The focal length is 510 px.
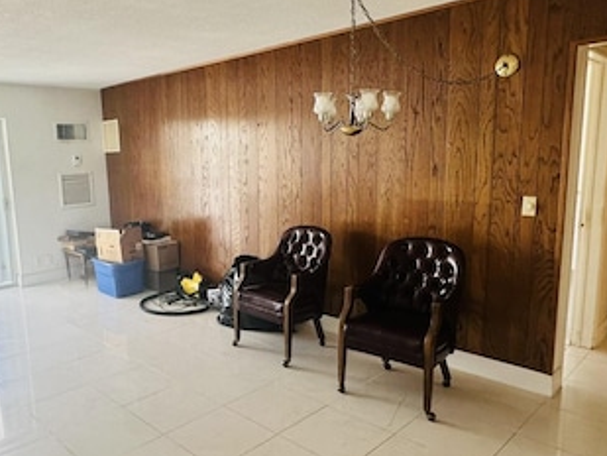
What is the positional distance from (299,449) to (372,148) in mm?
2189

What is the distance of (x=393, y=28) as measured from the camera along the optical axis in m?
3.67

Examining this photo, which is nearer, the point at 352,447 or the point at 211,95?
the point at 352,447

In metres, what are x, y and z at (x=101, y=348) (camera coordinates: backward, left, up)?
(-3.87, 1.66, -0.98)

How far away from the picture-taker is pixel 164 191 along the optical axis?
5705mm

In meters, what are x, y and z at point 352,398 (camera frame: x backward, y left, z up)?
(-3.23, -0.27, -1.06)

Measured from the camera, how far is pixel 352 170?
4.02 metres

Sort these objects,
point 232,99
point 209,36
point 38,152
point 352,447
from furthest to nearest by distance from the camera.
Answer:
point 38,152, point 232,99, point 209,36, point 352,447

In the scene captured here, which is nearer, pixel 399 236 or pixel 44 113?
pixel 399 236

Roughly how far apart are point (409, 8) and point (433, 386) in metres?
2.39

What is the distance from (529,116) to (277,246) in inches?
81.0

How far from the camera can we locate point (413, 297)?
355cm

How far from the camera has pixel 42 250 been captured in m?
5.86

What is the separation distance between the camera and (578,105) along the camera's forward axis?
3.16 meters

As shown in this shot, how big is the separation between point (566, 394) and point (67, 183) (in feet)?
18.1

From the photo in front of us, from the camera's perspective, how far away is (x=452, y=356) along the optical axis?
12.2 ft

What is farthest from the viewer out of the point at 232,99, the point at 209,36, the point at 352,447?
the point at 232,99

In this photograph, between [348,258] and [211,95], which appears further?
[211,95]

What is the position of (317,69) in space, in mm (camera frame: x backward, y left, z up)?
(-4118, -66, 1255)

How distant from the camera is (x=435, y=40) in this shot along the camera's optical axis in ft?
11.5

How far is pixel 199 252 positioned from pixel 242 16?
2780 mm

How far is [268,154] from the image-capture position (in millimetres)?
4551

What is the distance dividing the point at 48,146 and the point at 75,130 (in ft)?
1.44
